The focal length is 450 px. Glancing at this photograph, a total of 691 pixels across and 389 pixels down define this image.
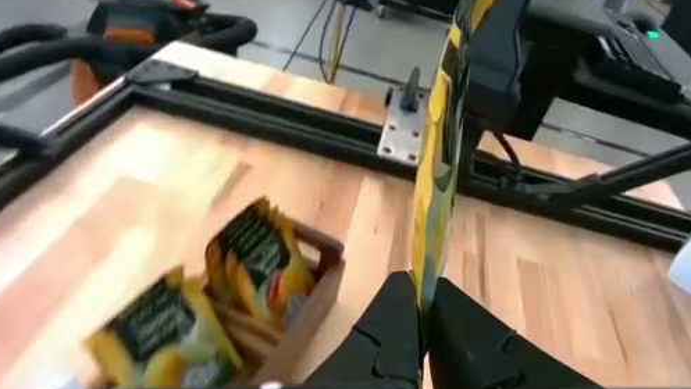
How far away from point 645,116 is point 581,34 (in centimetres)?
18.7

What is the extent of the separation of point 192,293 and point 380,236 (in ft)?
0.672

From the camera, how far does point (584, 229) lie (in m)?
0.506

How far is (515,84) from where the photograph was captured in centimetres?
42.4

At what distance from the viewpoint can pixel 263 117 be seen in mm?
539

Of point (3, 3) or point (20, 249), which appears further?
point (3, 3)

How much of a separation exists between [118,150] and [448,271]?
0.345 meters

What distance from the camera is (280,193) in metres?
0.462

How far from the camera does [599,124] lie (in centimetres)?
258.1

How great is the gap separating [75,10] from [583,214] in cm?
296.3

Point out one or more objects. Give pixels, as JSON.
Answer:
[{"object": "yellow sachet", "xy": [438, 143]}]

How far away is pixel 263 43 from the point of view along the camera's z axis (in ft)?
9.124

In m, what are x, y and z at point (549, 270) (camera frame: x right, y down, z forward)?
(0.211, 0.078, 0.442)

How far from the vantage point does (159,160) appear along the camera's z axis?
467 mm

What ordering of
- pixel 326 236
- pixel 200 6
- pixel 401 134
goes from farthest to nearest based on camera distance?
pixel 200 6 → pixel 401 134 → pixel 326 236

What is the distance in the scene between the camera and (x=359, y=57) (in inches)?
111.37

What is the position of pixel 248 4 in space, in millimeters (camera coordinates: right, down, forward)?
(-657, -1300, 3218)

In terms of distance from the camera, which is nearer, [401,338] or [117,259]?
[401,338]
